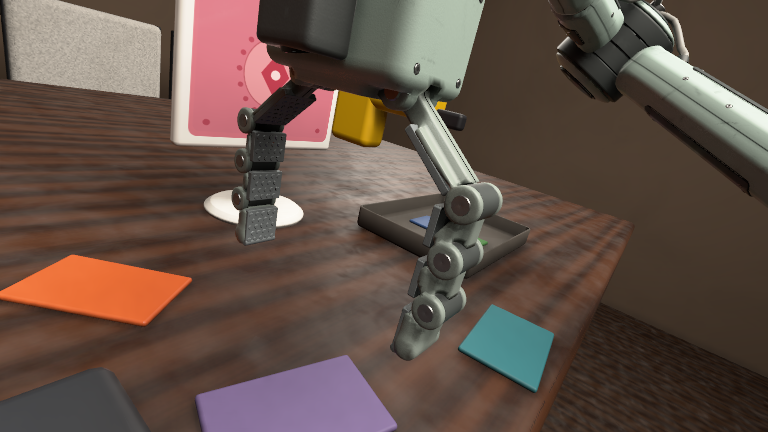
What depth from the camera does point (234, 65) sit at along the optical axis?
0.39 metres

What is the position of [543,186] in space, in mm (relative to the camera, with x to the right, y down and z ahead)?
(1102, -204, 2533)

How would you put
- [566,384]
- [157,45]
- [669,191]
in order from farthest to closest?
1. [669,191]
2. [157,45]
3. [566,384]

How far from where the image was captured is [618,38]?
0.35m

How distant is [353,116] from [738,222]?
2359mm

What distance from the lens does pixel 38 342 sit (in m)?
0.22

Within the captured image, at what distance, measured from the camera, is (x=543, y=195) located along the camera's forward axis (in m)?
1.12

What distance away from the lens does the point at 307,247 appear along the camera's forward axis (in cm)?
42.3

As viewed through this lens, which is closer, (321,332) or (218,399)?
(218,399)

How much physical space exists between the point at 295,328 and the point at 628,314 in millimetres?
2652

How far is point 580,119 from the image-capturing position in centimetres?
234.8

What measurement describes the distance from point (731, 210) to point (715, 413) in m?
1.06

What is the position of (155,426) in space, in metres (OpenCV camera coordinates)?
(-0.118, 0.109, 0.189)

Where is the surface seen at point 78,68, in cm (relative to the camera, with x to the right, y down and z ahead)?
(-136.4, -65.8, 163.6)

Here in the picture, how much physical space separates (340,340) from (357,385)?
0.05 meters

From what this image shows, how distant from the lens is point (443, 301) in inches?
5.96

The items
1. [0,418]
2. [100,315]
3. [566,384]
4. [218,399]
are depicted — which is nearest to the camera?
[0,418]

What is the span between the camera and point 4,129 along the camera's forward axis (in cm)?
57.5

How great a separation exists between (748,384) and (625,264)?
0.78 metres

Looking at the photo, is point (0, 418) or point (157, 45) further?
point (157, 45)

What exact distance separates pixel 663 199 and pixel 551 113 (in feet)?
2.75

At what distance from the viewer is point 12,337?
22.0cm
